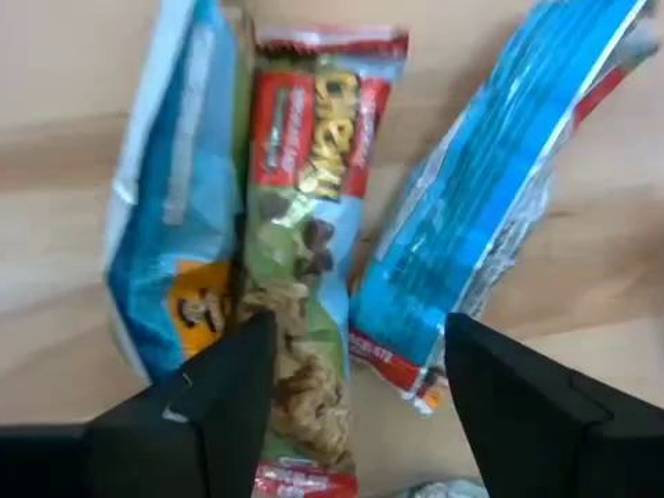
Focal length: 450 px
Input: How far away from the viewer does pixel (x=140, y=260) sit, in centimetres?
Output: Pixel (x=140, y=260) sits about 10.2 centimetres away.
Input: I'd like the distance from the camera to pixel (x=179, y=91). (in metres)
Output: 0.095 metres.
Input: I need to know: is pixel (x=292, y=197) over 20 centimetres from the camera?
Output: nope
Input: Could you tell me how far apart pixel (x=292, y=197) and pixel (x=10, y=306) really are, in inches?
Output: Looks like 3.9 inches.
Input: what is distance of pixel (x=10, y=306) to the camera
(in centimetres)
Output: I'd say 13.4 centimetres.
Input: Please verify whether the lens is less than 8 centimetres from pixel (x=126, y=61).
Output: nope
